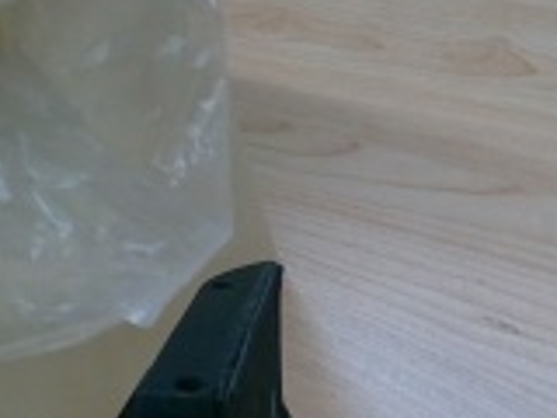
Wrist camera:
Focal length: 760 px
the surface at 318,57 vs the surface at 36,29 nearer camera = surface at 36,29
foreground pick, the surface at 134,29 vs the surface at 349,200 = surface at 134,29
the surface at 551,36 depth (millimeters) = 308
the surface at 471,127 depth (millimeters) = 284
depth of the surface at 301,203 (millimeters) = 279
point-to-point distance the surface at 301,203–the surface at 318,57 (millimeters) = 86
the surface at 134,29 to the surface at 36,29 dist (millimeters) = 22
